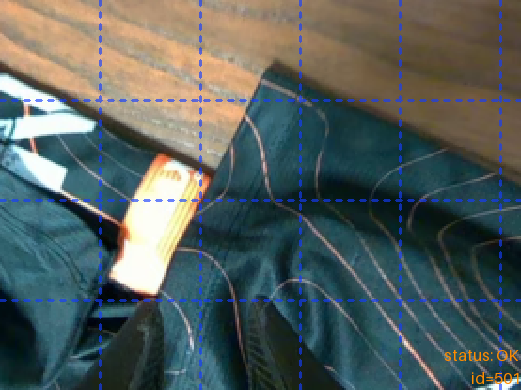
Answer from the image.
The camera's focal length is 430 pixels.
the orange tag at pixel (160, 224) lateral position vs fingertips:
0.7 inches left
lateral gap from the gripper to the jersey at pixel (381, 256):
2.5 inches right
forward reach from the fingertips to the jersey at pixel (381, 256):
2.3 inches
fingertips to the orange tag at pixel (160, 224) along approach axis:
3.1 inches
